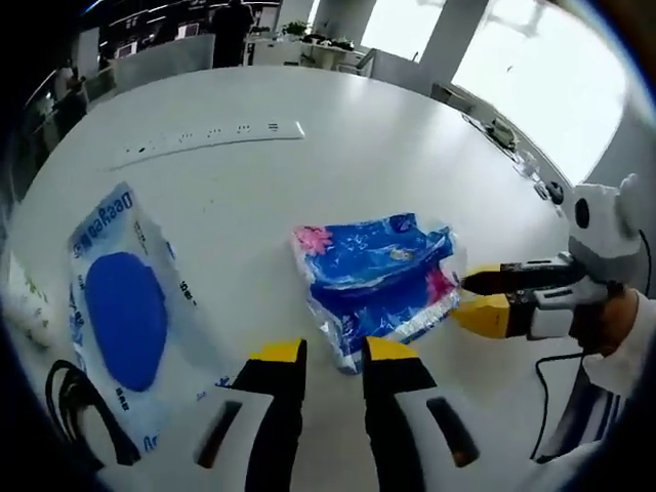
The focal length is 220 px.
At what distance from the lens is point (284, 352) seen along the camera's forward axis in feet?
0.275

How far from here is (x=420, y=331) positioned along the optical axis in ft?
0.479

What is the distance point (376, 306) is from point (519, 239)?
338 millimetres

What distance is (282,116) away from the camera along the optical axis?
292mm

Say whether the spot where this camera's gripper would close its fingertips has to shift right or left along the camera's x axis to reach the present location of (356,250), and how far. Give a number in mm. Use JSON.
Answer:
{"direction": "right", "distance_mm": 20}

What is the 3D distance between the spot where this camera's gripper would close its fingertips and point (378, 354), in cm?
3.9

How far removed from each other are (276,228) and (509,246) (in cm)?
33.6

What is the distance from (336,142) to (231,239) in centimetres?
19.8

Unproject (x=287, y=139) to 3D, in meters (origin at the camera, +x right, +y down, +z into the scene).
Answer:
(-0.060, -0.134, 0.252)

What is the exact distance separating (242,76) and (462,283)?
667 mm

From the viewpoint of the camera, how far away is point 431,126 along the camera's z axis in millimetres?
469

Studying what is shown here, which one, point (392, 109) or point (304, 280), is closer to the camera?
point (304, 280)

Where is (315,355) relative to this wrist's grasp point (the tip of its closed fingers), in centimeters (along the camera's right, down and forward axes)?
(-1.0, 2.0, 0.0)

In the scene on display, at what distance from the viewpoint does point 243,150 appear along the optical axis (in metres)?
0.221

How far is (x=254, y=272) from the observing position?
146 mm

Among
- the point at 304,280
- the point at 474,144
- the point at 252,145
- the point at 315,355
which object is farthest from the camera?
the point at 474,144

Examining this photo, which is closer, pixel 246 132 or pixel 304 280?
pixel 304 280

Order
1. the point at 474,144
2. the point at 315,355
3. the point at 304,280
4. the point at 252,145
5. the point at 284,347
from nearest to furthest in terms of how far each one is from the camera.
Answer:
1. the point at 284,347
2. the point at 315,355
3. the point at 304,280
4. the point at 252,145
5. the point at 474,144

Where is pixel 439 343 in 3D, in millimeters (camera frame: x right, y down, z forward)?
(85, 81, 147)

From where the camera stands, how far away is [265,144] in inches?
9.33

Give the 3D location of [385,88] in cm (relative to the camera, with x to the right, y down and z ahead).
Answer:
(19.1, -57.3, 63.4)

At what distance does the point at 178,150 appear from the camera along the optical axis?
7.85 inches

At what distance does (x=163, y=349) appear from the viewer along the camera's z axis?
9.2cm

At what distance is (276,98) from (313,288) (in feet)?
1.265

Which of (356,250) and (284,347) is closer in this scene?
(284,347)

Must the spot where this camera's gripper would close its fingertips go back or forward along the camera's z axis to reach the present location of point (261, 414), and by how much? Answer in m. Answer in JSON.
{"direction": "back", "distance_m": 0.076}

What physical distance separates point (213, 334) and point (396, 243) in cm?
15.7
